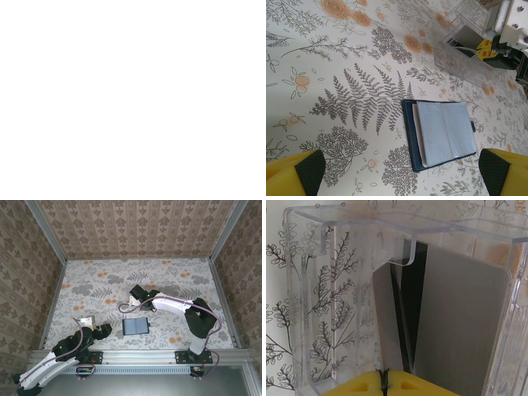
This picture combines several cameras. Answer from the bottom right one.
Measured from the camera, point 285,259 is 133 millimetres away.
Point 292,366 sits 159 millimetres from the camera.
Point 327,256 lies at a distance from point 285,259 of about 20 millimetres.
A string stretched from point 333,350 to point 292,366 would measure 24 millimetres.
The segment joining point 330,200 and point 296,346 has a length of 77 millimetres.
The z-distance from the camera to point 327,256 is 144 millimetres.
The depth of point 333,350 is 171 millimetres.
